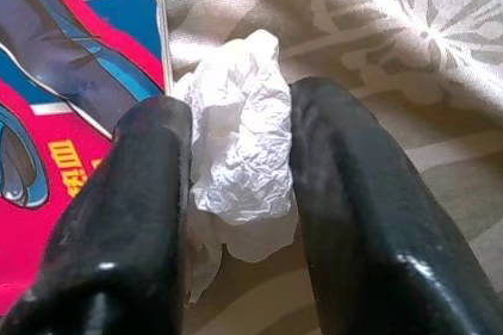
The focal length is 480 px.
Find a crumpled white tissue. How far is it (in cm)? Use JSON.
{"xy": [237, 138], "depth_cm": 10.5}
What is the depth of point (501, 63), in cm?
11.1
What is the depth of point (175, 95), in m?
0.104
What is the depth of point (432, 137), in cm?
11.4
